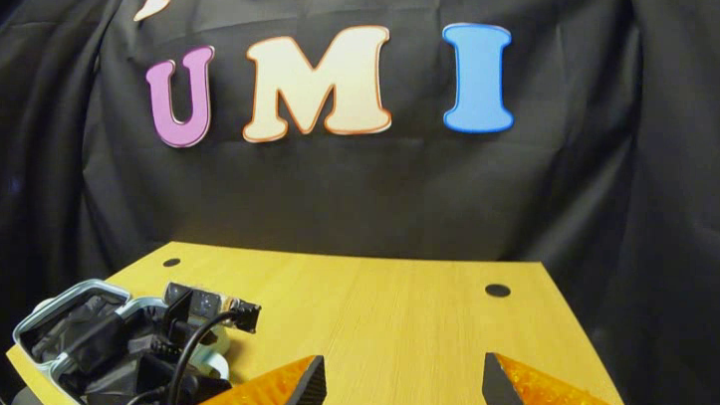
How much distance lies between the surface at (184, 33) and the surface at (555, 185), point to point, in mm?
1154 mm
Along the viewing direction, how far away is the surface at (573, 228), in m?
0.691 m
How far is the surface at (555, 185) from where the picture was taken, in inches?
26.6 in
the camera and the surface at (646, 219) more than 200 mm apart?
yes
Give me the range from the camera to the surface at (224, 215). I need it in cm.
85.9 cm
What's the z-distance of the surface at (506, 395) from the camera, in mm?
100 mm
